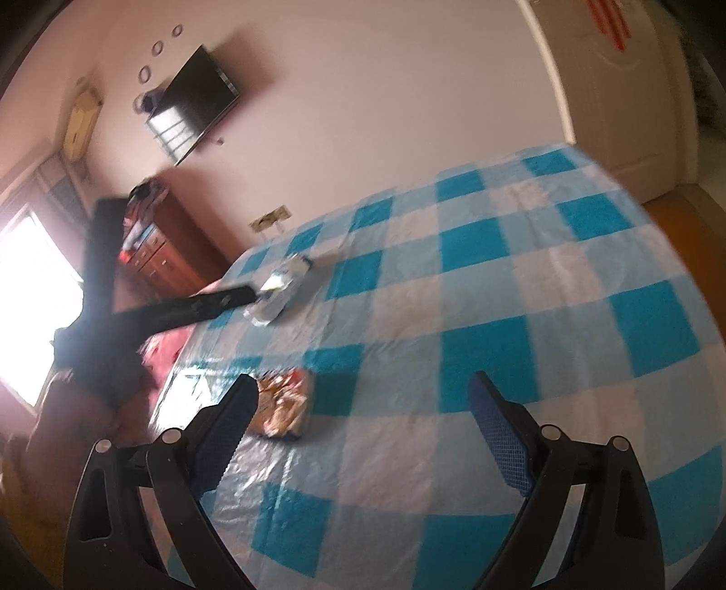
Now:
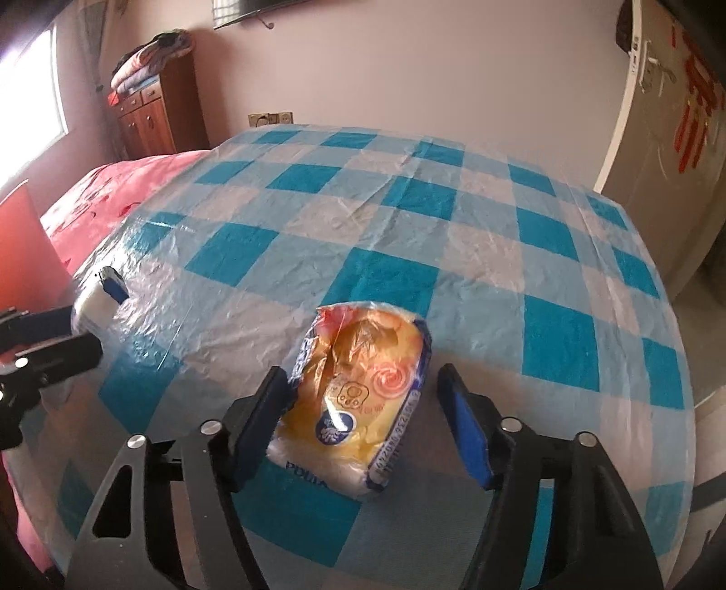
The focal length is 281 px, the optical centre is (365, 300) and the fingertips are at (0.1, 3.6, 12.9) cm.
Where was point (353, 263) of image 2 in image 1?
[306, 365]
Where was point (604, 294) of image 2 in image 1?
[545, 276]
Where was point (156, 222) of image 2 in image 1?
[192, 369]
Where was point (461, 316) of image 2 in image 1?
[381, 380]
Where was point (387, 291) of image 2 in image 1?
[328, 379]
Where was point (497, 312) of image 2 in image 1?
[413, 363]
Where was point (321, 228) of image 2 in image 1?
[286, 343]
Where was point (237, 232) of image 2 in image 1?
[240, 365]
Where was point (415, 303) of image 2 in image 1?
[347, 382]
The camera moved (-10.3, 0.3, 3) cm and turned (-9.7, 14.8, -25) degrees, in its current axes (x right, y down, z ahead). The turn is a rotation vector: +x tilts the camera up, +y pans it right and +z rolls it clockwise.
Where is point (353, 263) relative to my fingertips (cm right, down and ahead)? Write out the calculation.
In image 1: (306, 365)
Lens distortion: small
Without the rotation = (306, 365) rotated by (9.7, -14.8, 25) degrees = (214, 272)
Disparity in x = 214 - 353 = -139 px
Pixels from centre = 214 - 365 = -151 px
Depth = (focal length * move right - pixels from centre * move ahead) / disparity = (281 * (-10.3) - (-151) * 3) / (-139) = (-2894.3 - (-453)) / (-139) = -2441.3 / (-139) = 17.6 cm
Right of the camera = (x - centre x) * depth / focal length = (353 - 365) * 17.6 / 281 = -0.8 cm
Down from the camera = (y - centre y) * depth / focal length = (263 - 300) * 17.6 / 281 = -2.3 cm
Offset = (right, down, depth) - fingertips = (-0.8, -2.3, 17.6) - (0.1, 3.6, 12.9) = (-0.9, -5.9, 4.7) cm
Between the fingers? no
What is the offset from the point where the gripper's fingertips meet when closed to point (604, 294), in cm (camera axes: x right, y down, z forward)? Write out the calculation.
In image 1: (545, 276)
Lens distortion: too large to triangulate
Estimated depth: about 15.5 cm
Right of the camera: about 18.2 cm
Down from the camera: about -0.4 cm
Offset = (right, down, depth) - fingertips = (18.2, -0.4, 15.5) - (0.1, 3.6, 12.9) = (18.1, -4.0, 2.6) cm
Between the fingers? no
